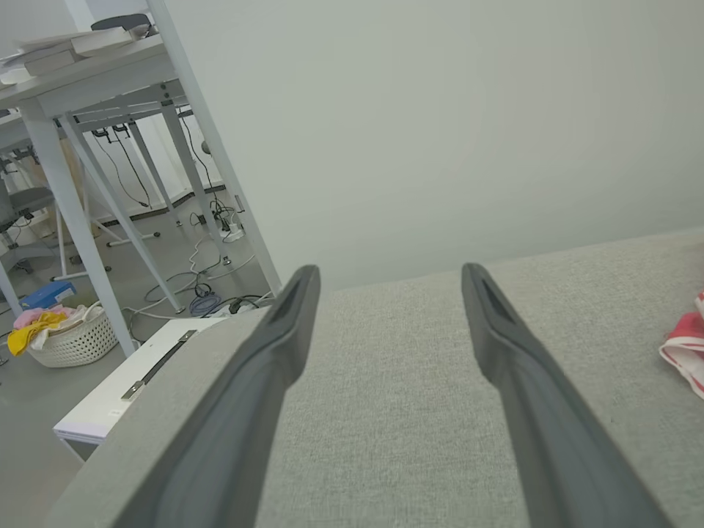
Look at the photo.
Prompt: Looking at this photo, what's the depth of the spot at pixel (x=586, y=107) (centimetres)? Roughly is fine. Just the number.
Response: 51

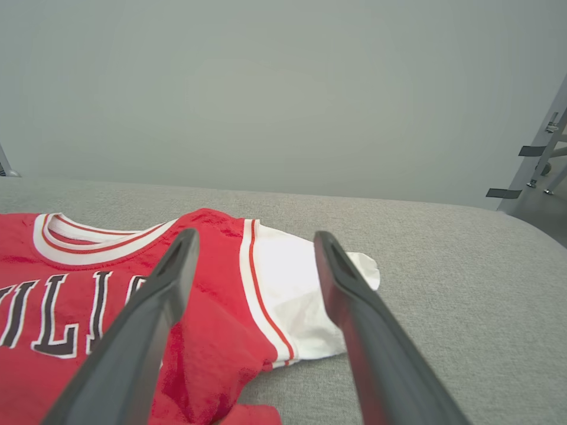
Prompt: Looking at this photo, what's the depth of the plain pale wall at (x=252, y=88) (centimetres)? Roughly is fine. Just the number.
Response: 54

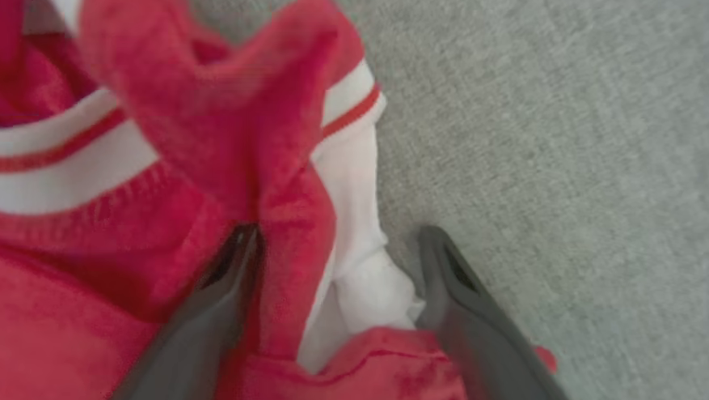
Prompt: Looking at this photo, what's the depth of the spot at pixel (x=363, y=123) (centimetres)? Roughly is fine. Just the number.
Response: 9

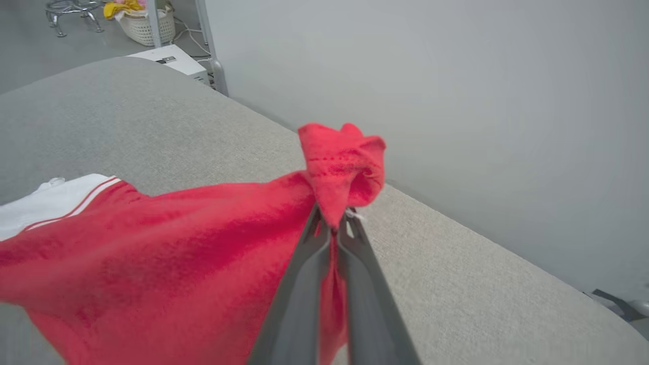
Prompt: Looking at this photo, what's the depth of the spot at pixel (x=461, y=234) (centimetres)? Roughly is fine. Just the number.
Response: 33

